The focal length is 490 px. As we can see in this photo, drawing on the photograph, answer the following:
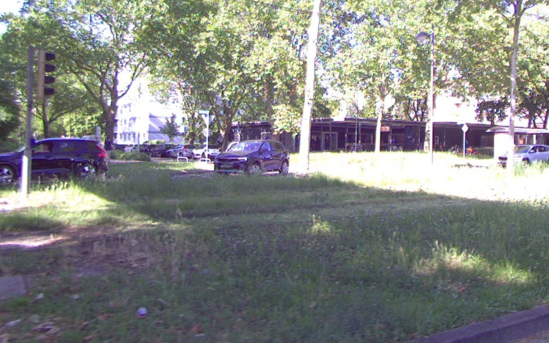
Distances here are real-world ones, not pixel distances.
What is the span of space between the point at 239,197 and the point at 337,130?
56671 mm

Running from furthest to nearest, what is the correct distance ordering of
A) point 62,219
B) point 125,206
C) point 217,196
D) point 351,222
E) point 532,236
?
point 217,196, point 125,206, point 62,219, point 351,222, point 532,236

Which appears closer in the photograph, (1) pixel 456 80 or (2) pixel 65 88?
(1) pixel 456 80

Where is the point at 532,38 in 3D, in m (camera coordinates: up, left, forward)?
(12.43, -25.25, 46.61)

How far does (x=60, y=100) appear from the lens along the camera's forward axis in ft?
224

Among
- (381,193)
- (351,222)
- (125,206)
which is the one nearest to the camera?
(351,222)

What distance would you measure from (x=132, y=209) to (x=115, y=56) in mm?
43503

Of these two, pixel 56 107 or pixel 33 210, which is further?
pixel 56 107

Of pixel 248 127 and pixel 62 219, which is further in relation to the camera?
pixel 248 127

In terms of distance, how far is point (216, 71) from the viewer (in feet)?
140

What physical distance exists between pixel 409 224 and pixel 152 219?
415 centimetres

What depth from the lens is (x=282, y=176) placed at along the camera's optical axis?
15699mm

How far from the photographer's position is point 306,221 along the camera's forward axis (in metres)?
7.88

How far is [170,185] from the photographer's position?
43.0 ft

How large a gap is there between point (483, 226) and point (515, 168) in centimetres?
1475

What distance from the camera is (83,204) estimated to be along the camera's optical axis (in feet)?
31.1

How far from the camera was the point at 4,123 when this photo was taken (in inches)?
1616

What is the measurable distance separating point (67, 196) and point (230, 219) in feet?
16.5

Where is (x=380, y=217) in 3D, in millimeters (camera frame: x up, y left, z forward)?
(-680, -1652, 7685)

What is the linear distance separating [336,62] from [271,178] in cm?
2614

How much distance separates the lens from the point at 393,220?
7.96 meters

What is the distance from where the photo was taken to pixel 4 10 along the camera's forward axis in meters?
44.5

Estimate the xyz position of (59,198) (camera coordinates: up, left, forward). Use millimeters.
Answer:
(-550, 4650, 10967)
